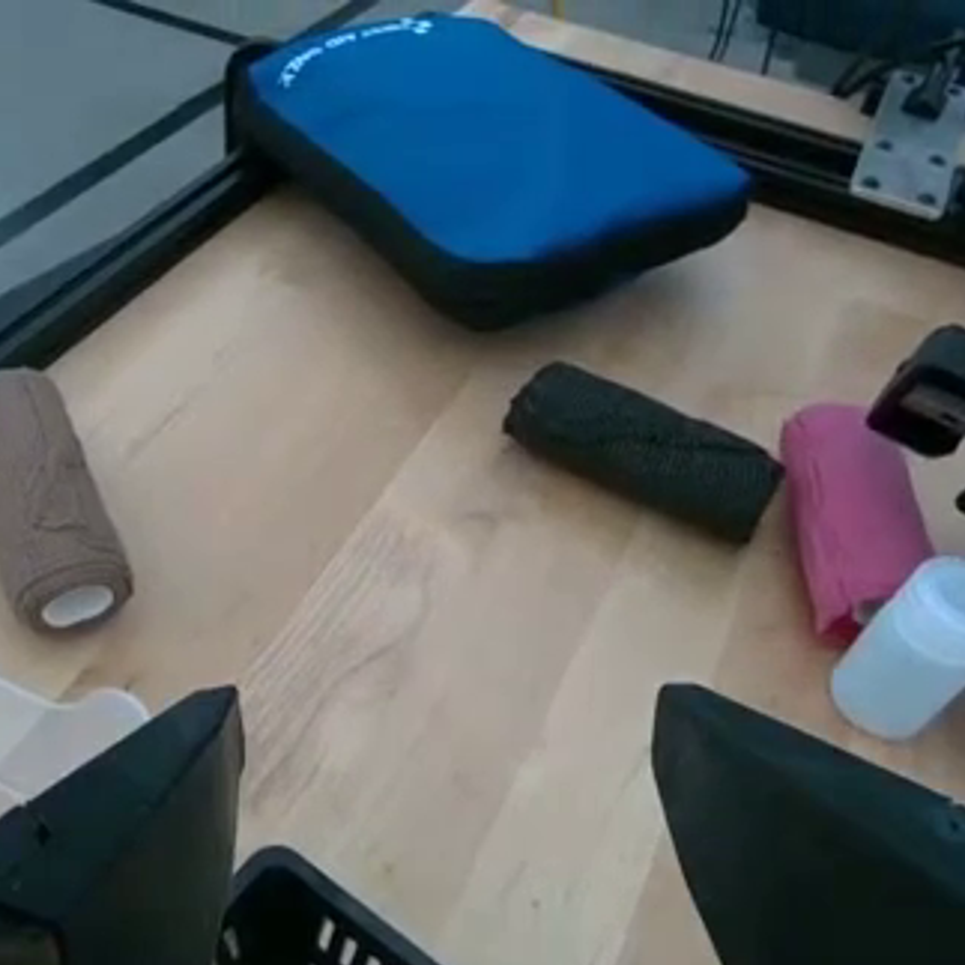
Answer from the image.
To bring the pink roll to the middle of the view, should the viewport pan left or right?
right
In the camera image, with column numbers increasing leftward, does the pink roll have a smaller or larger column number than the gripper?
smaller
